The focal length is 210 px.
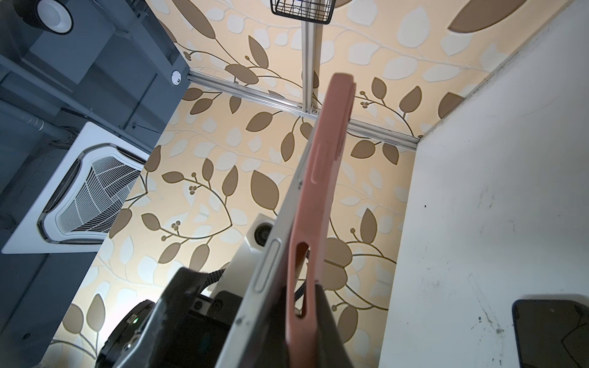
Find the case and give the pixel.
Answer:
(321, 191)

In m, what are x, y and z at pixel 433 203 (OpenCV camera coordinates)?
(0.323, 0.056, 0.509)

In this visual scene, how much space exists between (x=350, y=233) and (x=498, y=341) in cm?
45.4

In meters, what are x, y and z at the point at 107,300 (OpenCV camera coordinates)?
(-0.626, 0.366, 0.663)

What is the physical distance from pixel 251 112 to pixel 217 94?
0.172 meters

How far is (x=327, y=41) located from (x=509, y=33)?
363 mm

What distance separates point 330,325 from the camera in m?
0.068

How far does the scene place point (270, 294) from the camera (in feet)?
0.237

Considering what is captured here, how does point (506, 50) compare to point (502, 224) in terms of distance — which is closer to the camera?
point (502, 224)

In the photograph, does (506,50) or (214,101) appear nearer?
(506,50)

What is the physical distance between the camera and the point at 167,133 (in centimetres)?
82.4

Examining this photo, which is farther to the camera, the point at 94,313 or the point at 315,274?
the point at 94,313

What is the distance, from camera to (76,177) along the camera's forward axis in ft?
5.207

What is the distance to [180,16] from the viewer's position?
0.632m

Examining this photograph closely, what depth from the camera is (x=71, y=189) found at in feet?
5.157

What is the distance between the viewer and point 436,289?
1.327ft

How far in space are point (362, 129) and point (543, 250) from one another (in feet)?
1.985

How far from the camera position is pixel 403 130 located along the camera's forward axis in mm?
743
